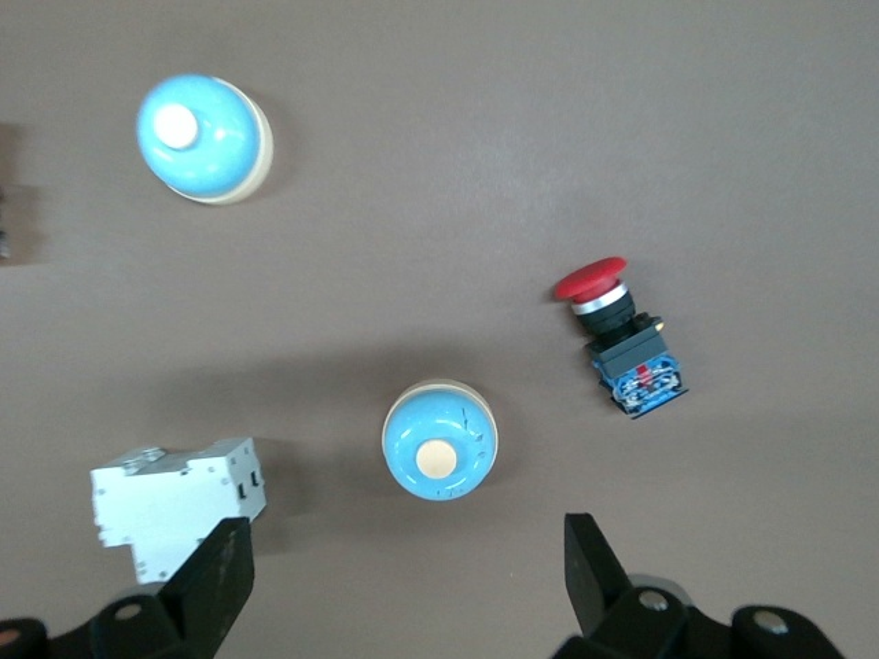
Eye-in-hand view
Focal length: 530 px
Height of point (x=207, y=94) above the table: 1.3 in.
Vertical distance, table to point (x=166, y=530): 1.4 in.
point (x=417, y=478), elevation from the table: 1.4 in.
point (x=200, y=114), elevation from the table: 1.4 in.
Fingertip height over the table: 5.5 in.
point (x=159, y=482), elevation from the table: 1.4 in.
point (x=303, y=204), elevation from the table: 0.0 in.
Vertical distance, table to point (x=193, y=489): 1.4 in.
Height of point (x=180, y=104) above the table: 1.5 in.
